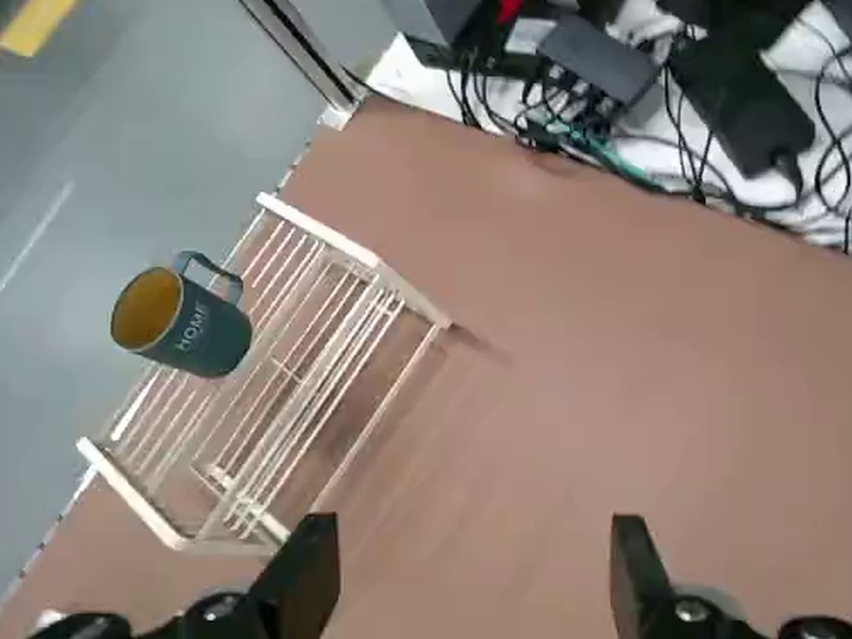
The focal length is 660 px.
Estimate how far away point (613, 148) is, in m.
0.78
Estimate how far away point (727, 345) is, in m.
0.66
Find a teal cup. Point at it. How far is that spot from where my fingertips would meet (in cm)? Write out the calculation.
Where the fingertips would meet: pixel (476, 537), depth ~ 15.6 cm
Teal cup: pixel (177, 320), depth ~ 56.2 cm
Ahead = object depth - fingertip depth = 56.2 - 15.6 = 40.6 cm
Right of the fingertips ~ -27.7 cm
Down from the fingertips ~ -5.3 cm
Distance = sqrt(ahead**2 + right**2 + down**2) = sqrt(40.6**2 + (-27.7)**2 + (-5.3)**2) = 49.4 cm
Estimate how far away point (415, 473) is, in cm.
71.6
